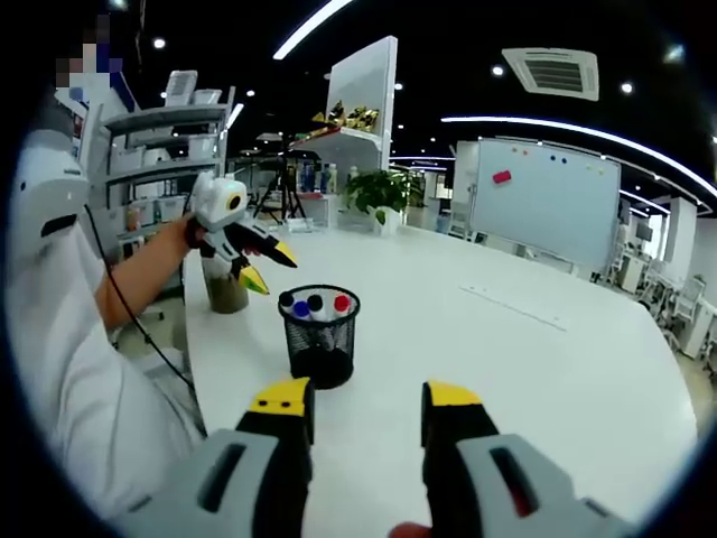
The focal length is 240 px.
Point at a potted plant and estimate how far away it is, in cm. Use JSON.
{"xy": [379, 193], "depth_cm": 100.0}
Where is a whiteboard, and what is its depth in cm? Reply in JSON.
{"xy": [556, 204], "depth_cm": 92.5}
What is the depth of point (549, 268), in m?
0.803
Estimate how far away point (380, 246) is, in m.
0.881
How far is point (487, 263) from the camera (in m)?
0.776
